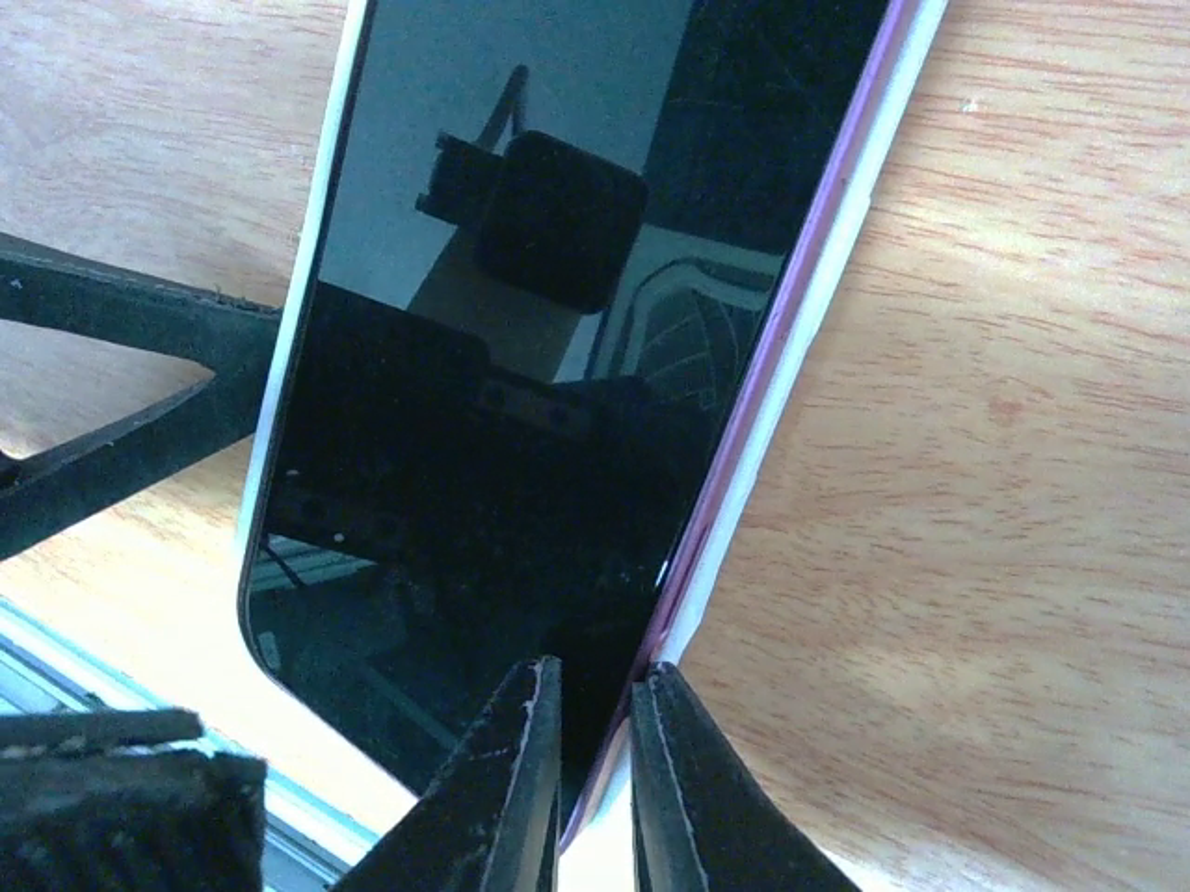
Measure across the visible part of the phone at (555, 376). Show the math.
True span ~ 7.5 cm
Edge pixels: (286, 316), (774, 425)
Span in pixels = sqrt((774 - 286)**2 + (425 - 316)**2) = 500 px
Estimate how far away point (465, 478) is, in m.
0.10
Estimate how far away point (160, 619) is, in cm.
15.1
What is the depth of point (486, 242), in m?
0.10
